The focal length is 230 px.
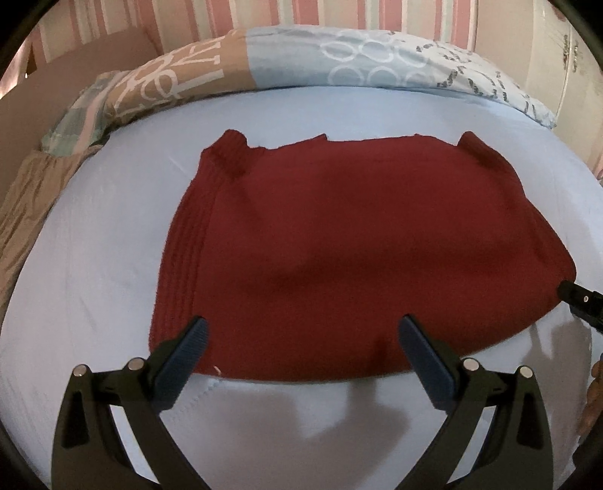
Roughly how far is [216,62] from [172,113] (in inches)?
7.42

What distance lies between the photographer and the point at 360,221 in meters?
0.18

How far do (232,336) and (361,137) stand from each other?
315 millimetres

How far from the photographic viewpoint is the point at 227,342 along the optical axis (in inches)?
5.61

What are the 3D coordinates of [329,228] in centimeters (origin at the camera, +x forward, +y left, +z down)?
(18.2, -2.2, -1.5)

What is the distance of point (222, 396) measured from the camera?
13.5cm

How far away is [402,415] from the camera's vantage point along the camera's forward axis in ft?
0.39

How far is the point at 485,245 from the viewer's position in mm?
161

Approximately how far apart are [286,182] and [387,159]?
12.2 centimetres

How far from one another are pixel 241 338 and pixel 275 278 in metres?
0.05

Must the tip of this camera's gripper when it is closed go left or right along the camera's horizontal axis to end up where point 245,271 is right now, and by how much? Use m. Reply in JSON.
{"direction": "left", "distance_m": 0.041}

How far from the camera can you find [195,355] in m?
0.09

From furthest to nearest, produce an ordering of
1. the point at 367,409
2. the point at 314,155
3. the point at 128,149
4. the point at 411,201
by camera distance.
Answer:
the point at 128,149, the point at 314,155, the point at 411,201, the point at 367,409

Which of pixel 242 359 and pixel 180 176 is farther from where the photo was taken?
pixel 180 176

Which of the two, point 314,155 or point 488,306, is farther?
point 314,155

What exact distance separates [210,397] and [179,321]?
0.06 metres

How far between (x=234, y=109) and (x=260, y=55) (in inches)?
7.55

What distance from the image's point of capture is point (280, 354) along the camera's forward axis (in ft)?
0.45

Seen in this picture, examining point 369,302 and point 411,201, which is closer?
point 369,302

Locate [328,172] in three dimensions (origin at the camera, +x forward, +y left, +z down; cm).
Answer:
(22.8, -2.8, -7.6)

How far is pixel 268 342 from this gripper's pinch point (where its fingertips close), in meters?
0.04

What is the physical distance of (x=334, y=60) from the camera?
437 mm

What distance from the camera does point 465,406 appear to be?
0.139 feet

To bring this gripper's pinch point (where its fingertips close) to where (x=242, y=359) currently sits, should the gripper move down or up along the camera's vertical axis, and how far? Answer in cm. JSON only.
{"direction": "down", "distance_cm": 3.9}

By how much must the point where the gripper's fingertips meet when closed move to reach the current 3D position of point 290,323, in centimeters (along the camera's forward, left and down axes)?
(1.6, 0.7, 1.5)

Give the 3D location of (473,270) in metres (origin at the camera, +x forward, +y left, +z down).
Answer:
(0.152, -0.141, 0.019)

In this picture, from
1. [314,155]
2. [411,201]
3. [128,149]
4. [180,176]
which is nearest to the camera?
[411,201]
